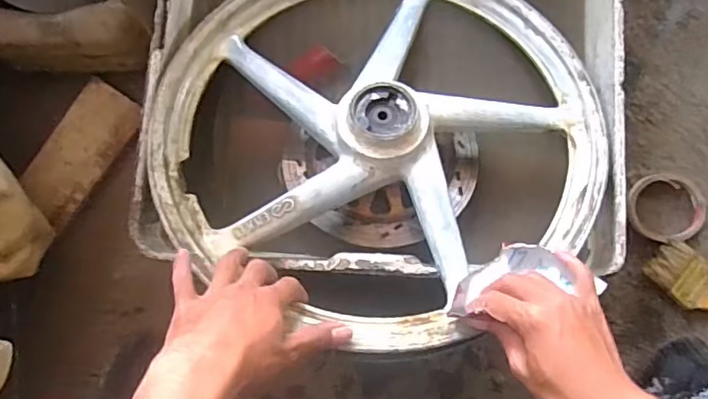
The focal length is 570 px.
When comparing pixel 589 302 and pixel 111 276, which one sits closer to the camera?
pixel 589 302

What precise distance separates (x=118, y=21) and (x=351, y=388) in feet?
1.565

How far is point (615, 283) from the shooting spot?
0.648 m

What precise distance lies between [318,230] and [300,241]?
0.071ft

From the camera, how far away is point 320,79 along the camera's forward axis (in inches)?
24.06

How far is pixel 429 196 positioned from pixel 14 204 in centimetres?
42.5

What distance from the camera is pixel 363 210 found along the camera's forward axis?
60.0 centimetres

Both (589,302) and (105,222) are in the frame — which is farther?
(105,222)

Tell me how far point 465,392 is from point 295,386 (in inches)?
7.63

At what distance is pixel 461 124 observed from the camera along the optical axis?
582 millimetres

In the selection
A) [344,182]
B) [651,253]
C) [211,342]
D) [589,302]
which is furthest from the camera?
[651,253]

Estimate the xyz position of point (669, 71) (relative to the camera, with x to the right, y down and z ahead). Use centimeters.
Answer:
(39.2, -15.9, 67.0)

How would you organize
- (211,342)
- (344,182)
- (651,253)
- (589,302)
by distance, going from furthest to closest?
(651,253)
(344,182)
(589,302)
(211,342)

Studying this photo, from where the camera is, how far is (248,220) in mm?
534

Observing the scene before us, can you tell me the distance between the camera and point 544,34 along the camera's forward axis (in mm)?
604

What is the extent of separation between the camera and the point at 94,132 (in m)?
0.700

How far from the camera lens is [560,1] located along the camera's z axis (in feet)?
2.185

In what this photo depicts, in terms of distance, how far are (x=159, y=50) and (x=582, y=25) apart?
18.58 inches

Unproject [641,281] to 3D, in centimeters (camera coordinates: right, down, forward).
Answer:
(33.8, 9.6, 64.1)

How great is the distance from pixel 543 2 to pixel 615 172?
260 millimetres

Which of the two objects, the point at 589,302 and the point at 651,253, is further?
the point at 651,253

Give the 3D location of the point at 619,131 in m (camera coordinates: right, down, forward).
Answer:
(0.266, -0.068, 0.545)

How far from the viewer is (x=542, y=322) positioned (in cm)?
40.1
